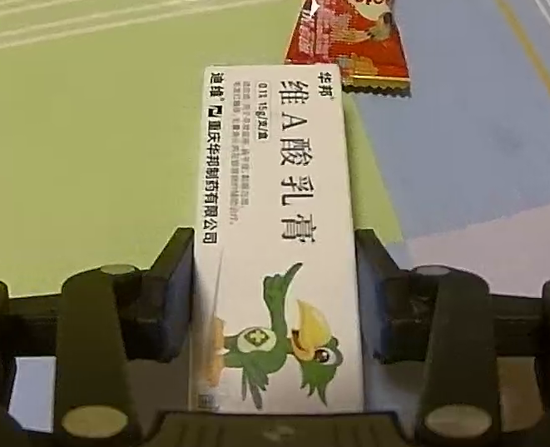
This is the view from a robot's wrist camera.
### Depth-wise, the point at 107,252 or the long white cardboard ointment box: which comes first? Answer in a sentence.
Pretty sure it's the long white cardboard ointment box.

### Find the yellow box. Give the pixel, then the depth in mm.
I can't answer that: there isn't a yellow box in the photo.

